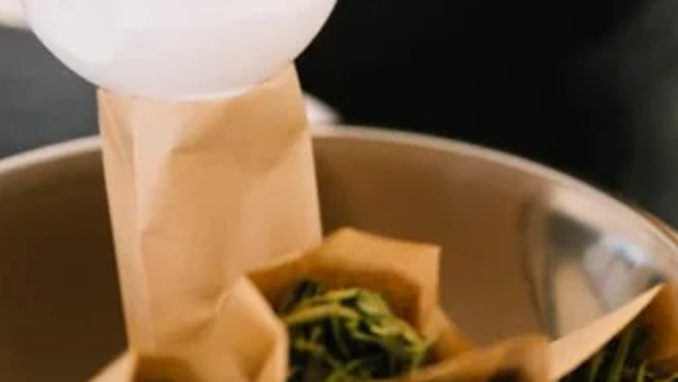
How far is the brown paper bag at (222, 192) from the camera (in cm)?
66.7
